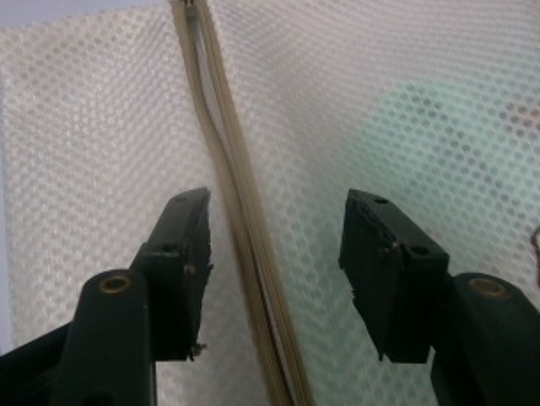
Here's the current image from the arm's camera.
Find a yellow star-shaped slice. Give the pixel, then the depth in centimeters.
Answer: I don't see a yellow star-shaped slice.
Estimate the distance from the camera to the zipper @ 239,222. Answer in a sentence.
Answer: The depth is 13.6 centimetres.
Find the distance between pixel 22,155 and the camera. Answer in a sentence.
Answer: Pixel 22,155 sits about 13.6 centimetres away.
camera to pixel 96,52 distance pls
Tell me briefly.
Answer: Close to 14.9 centimetres.
